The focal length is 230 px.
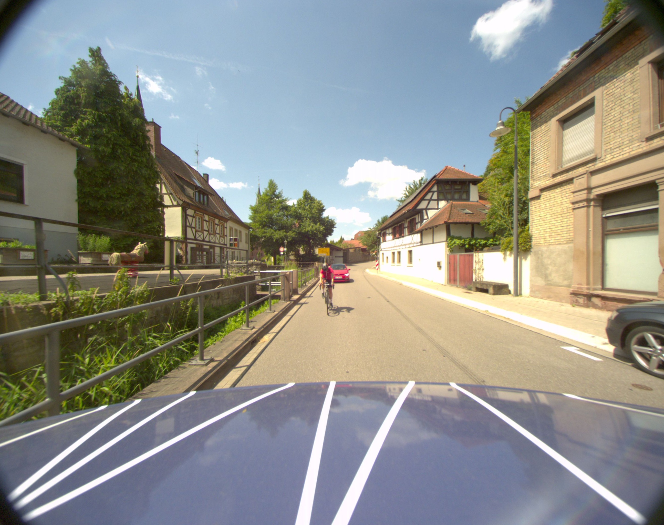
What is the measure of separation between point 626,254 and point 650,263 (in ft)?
1.78

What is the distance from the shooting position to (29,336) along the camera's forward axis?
8.07 feet

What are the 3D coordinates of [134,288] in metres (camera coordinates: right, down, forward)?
(-4.28, 0.50, 5.01)

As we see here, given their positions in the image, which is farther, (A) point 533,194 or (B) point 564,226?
(A) point 533,194

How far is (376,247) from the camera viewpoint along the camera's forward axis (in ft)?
121

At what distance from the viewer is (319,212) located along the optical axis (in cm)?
4483

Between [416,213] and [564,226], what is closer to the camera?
[564,226]

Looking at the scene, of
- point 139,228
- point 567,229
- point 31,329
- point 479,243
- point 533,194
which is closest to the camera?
point 31,329

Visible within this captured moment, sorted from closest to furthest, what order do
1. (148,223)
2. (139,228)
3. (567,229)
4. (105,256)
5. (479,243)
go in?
(567,229) → (105,256) → (479,243) → (139,228) → (148,223)

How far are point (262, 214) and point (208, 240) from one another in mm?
16543

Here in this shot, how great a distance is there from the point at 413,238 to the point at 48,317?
2006 cm

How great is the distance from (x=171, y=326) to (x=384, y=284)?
44.1 ft

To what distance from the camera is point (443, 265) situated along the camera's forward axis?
14.5 m

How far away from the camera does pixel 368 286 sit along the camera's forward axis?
1558cm

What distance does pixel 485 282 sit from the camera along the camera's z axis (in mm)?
10897

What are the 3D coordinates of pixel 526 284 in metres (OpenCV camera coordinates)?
(7.24, 0.72, 8.72)

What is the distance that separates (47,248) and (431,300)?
17824 mm

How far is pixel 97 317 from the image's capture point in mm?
2762

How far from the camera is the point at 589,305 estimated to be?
21.6 ft

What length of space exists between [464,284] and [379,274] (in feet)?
42.1

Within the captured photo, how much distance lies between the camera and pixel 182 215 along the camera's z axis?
19.4m

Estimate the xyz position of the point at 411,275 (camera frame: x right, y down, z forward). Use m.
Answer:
(6.59, 0.93, 19.78)

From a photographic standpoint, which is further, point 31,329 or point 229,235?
point 229,235
